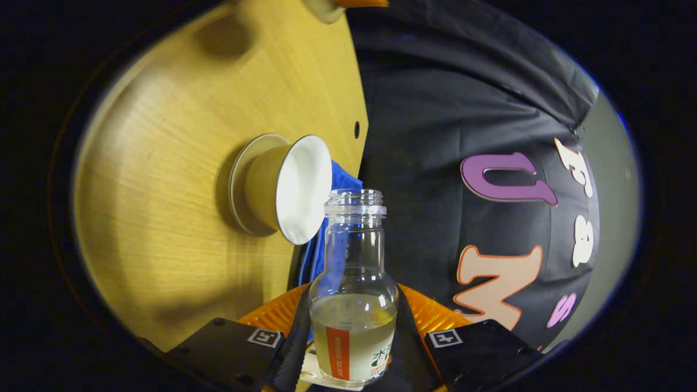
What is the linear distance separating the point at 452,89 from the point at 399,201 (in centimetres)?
50.2

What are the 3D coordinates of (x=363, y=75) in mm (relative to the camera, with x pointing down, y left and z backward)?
(-537, -53, -597)

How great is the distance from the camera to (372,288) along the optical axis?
0.097m

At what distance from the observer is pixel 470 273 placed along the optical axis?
1.229 feet

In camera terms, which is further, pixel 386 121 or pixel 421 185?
pixel 386 121

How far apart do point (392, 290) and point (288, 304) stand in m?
0.068

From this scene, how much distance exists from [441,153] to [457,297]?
49.2cm

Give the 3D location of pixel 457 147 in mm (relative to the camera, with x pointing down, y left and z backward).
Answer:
(-187, -356, -524)

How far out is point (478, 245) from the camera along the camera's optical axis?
399mm

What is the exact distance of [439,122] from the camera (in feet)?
1.774

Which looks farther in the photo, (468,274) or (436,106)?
(436,106)

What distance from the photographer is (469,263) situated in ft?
1.274

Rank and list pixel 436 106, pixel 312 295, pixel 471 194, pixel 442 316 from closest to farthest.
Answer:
pixel 442 316 < pixel 312 295 < pixel 471 194 < pixel 436 106

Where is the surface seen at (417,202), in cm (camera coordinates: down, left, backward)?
(1.9, -20.1, -52.0)

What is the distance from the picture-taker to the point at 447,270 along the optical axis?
404 millimetres

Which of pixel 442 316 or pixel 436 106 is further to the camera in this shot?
pixel 436 106

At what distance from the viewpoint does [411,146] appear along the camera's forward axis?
57.8 cm

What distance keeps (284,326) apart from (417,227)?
1.547ft

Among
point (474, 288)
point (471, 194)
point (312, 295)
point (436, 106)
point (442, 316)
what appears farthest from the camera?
point (436, 106)

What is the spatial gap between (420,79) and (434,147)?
308 millimetres

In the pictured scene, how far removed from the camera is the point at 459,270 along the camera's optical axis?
39.1cm

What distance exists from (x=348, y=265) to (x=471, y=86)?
2.524 ft

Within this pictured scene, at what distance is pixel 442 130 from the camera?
1.767ft
